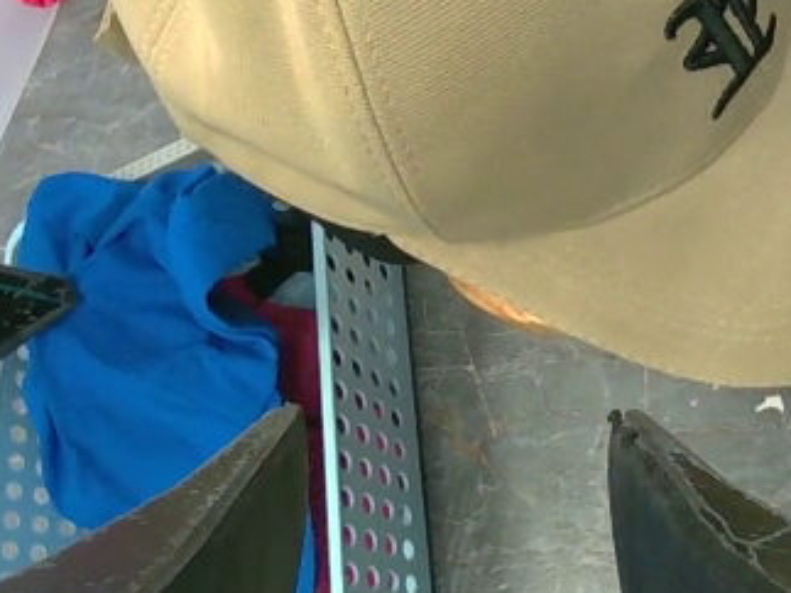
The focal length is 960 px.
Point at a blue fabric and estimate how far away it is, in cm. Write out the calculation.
Pixel: (150, 381)
Edges: (30, 354), (275, 341)
Size in pixels = √((275 − 30)² + (354 − 341)²) = 245 px
True size ≈ 10.0 cm
Depth = focal length × true size / size in pixels = 960 × 10.0 / 245 = 39.2 cm
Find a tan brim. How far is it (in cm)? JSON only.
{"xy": [787, 268], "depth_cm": 27.0}
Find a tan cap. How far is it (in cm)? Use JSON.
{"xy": [574, 18], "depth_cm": 20.2}
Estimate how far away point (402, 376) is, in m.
0.45
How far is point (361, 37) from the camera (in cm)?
19.8
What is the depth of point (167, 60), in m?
0.24
